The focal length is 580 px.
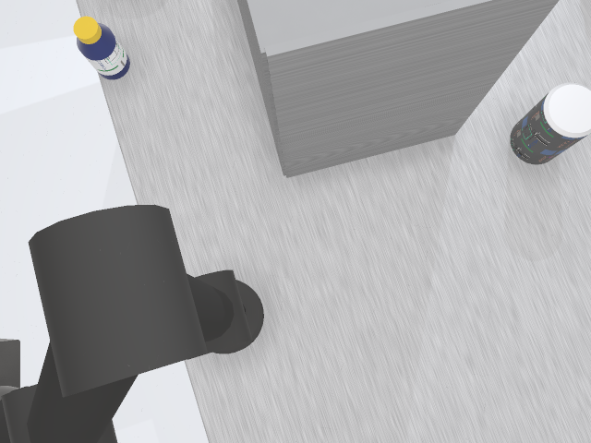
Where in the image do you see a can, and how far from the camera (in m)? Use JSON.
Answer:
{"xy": [556, 123], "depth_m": 0.650}

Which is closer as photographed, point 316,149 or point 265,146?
point 316,149

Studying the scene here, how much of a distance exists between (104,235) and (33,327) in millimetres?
1549

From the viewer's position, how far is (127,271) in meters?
0.264

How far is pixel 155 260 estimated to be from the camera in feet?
0.900

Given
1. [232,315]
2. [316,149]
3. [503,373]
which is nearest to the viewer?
[232,315]

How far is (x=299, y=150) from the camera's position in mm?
667

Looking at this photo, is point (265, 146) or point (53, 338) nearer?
point (53, 338)

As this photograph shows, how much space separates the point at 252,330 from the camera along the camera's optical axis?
0.705 metres

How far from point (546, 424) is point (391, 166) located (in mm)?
375

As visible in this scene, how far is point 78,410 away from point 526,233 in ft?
1.977

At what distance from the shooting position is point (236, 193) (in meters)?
0.771

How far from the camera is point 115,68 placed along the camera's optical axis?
0.777m

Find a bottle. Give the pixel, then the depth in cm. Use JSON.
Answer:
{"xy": [101, 48], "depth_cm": 72.7}

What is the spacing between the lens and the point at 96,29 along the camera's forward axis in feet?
2.319

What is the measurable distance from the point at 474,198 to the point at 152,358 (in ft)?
1.943

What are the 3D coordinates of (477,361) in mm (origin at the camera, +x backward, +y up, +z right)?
(-726, -176, 229)

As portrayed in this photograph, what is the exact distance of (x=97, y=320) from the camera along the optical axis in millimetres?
257

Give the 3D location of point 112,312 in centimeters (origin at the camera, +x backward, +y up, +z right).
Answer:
(-25.8, -4.0, -8.1)
